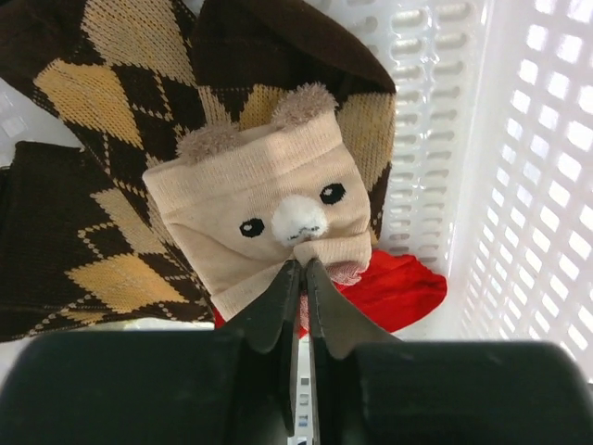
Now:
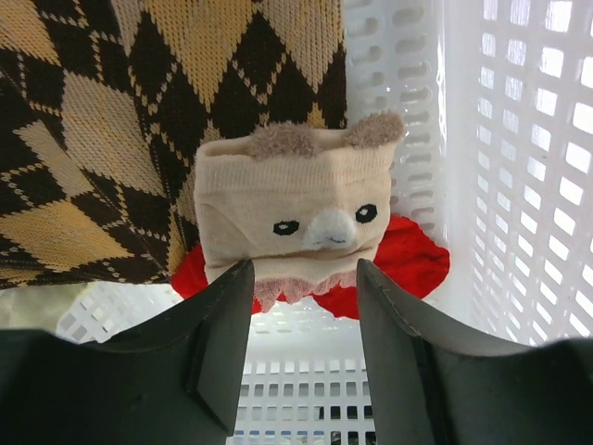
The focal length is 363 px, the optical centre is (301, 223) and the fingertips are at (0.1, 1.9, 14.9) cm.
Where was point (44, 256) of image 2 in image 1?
[111, 301]
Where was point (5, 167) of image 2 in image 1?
[81, 225]
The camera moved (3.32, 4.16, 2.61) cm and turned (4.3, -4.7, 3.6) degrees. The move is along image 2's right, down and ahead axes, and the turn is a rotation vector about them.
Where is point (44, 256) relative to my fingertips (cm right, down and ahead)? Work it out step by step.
Same point in image 1: (111, 301)
Lens distortion: small
Without the rotation = (111, 301) rotated by (-4.3, 4.7, -3.6) degrees = (150, 337)
Disparity in x = 150 - 44 = 106 px
Pixels from centre = 150 - 301 = -151 px
Depth = (focal length * move right - pixels from centre * move ahead) / disparity = (363 * 3.32 - (-151) * 2.61) / 106 = (1205.16 - (-394.11)) / 106 = 1599.27 / 106 = 15.1 cm
Right of the camera ~ -10.9 cm
Down from the camera ~ 1.4 cm
Offset = (right, down, depth) - fingertips = (-10.9, 1.4, 15.1) - (0.1, 1.9, 14.9) = (-11.0, -0.5, 0.2) cm
Between the fingers? no
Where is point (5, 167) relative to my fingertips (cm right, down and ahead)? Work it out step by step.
Same point in image 1: (81, 225)
Lens distortion: small
Without the rotation = (81, 225) rotated by (-4.3, 4.7, -3.6) degrees = (120, 264)
Disparity in x = 120 - 5 = 115 px
Pixels from centre = 120 - 301 = -181 px
Depth = (focal length * move right - pixels from centre * move ahead) / disparity = (363 * 3.32 - (-181) * 2.61) / 115 = (1205.16 - (-472.41)) / 115 = 1677.57 / 115 = 14.6 cm
Right of the camera ~ -12.1 cm
Down from the camera ~ -2.3 cm
Offset = (right, down, depth) - fingertips = (-12.1, -2.3, 14.6) - (0.1, 1.9, 14.9) = (-12.2, -4.2, -0.3) cm
Between the fingers? no
